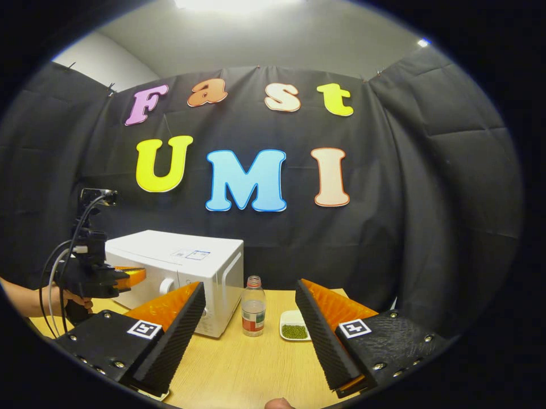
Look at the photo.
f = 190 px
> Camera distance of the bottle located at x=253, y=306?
About 36 centimeters.
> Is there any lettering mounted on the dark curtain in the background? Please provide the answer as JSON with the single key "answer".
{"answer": "yes"}
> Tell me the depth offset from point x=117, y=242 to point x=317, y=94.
About 43 centimeters.
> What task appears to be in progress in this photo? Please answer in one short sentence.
Hand-held grippers appear to be in use at a table to handle the items on it.
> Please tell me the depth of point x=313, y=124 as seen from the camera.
About 83 centimeters.
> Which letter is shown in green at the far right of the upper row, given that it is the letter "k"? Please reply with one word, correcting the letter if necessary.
t
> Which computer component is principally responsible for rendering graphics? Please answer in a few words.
The graphics processing unit (GPU)
